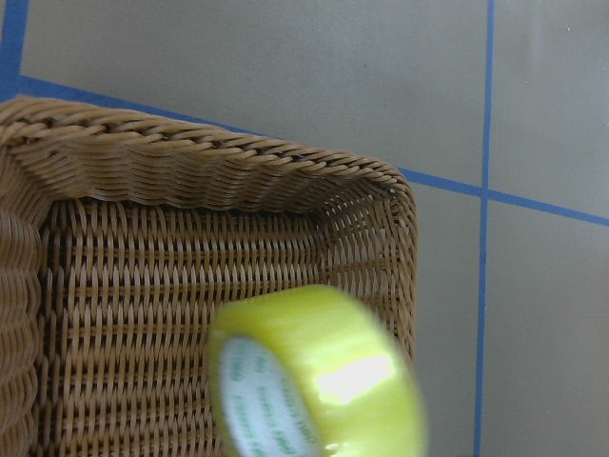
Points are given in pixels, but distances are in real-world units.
Report the point-to-point distance between the spot at (x=453, y=19) and the spot at (x=16, y=237). Use a full sentence.
=> The 3D distance between the spot at (x=453, y=19) and the spot at (x=16, y=237) comes to 41.6 cm.
If I'm looking through this camera, how far away is the spot at (x=207, y=32)? Use a full sentence.
=> The spot at (x=207, y=32) has a depth from the camera of 29.4 cm.
hey which is further back, the spot at (x=113, y=367) or the spot at (x=232, y=74)
Use a full sentence.
=> Given the spot at (x=113, y=367) and the spot at (x=232, y=74), the farther one from the lens is the spot at (x=232, y=74).
